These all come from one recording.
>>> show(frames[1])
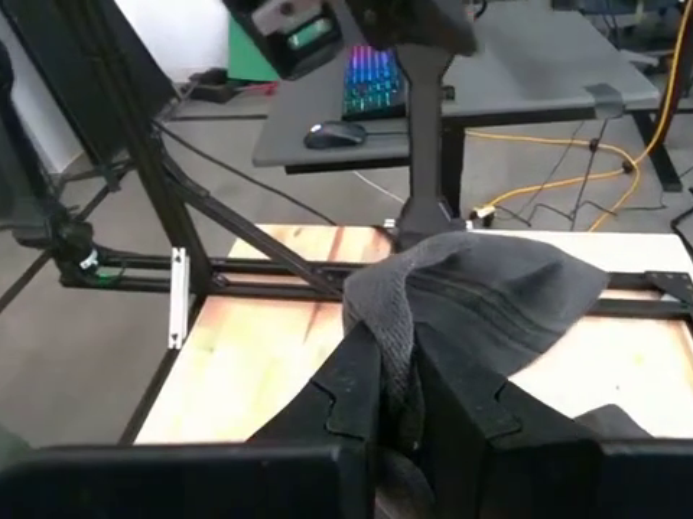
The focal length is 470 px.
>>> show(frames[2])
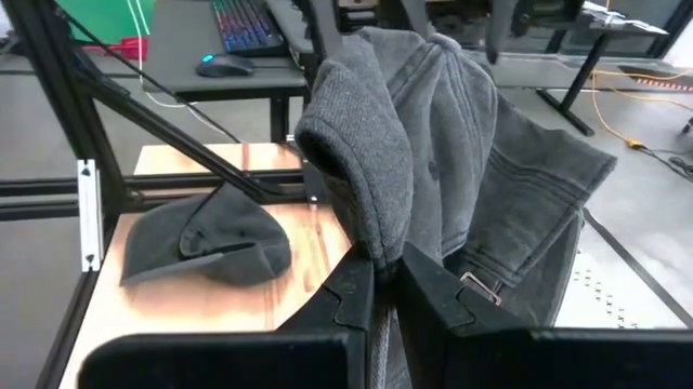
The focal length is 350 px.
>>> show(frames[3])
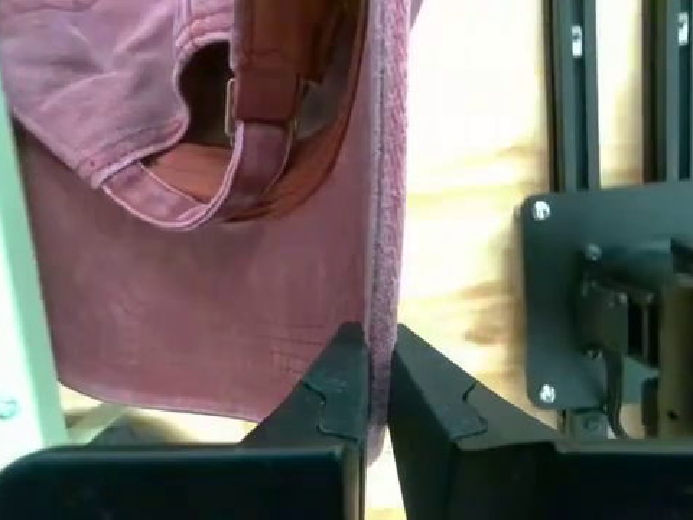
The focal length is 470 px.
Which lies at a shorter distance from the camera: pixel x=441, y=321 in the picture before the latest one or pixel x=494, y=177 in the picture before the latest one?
Closer: pixel x=441, y=321 in the picture before the latest one
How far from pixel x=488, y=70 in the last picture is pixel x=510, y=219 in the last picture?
Looks like 0.09 meters.
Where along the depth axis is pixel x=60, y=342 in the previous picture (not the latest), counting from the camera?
That's 0.41 meters.
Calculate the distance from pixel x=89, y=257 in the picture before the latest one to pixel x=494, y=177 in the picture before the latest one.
Estimated: 0.55 meters.
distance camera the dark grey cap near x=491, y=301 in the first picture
Close to 0.14 meters.
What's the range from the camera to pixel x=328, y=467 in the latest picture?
The camera is 0.03 meters from pixel x=328, y=467 in the latest picture.
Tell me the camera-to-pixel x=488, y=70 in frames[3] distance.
Approximately 0.27 meters.
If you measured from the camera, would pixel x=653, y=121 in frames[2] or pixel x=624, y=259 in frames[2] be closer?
Closer: pixel x=624, y=259 in frames[2]
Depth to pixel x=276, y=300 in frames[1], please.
0.77 meters or so.
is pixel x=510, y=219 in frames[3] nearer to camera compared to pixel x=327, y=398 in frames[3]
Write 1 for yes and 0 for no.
0
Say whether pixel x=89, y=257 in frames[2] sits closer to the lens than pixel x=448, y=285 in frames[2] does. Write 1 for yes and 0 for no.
0
